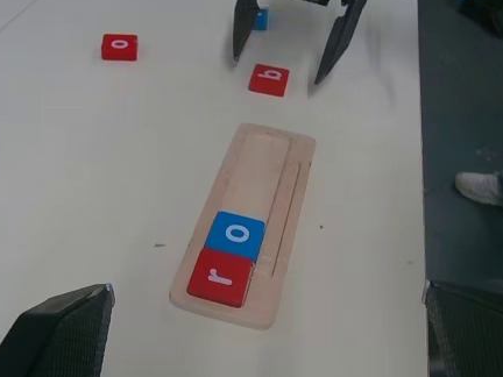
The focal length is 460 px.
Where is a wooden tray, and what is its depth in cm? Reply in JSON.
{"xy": [263, 172], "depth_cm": 33.8}
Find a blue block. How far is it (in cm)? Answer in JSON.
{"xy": [235, 235], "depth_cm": 29.2}
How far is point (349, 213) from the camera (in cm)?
32.0
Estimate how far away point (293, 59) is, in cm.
43.6
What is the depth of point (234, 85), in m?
0.406
